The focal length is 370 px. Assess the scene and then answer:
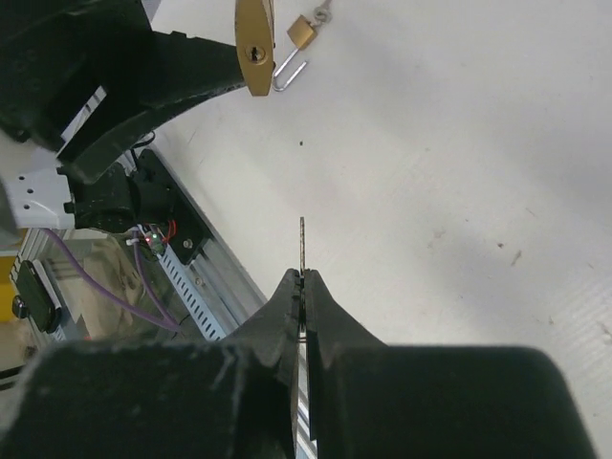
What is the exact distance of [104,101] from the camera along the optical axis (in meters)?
0.195

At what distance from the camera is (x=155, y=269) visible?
59.7 centimetres

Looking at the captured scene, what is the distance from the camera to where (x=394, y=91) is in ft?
1.224

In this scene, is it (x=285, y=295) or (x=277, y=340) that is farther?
(x=285, y=295)

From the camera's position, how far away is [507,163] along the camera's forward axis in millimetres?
319

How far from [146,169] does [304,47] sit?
0.313 metres

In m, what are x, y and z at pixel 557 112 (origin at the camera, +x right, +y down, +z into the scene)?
(0.204, -0.097, 0.299)

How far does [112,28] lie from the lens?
19.0 centimetres

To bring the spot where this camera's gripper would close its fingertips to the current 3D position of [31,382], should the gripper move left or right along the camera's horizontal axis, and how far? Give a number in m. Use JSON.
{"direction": "left", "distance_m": 0.023}

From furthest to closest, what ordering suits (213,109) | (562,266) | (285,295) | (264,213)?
(213,109), (264,213), (562,266), (285,295)

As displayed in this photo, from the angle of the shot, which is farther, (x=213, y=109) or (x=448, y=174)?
(x=213, y=109)

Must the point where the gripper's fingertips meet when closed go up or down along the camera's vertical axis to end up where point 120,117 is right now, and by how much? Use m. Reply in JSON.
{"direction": "up", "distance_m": 0.077}

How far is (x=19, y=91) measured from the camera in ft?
0.516

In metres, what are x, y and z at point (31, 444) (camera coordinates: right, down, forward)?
(-0.022, 0.017, 0.029)

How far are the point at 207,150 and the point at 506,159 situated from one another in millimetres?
373

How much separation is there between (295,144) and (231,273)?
0.627ft

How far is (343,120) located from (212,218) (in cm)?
22.6

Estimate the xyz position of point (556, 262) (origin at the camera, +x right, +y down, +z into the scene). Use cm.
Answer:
(20.3, 2.5, 30.1)

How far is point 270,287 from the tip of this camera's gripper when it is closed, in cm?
31.7

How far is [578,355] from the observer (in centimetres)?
29.3

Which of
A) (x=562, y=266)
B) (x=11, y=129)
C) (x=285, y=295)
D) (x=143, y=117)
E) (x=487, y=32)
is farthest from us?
(x=487, y=32)

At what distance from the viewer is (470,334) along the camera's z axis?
33.6 cm

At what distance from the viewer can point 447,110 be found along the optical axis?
34.6 centimetres

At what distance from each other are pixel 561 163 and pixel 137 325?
928mm

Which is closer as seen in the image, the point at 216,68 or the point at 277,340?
the point at 277,340

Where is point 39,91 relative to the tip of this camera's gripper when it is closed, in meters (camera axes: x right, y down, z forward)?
(-0.119, -0.081, 0.016)

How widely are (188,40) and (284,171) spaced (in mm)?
241
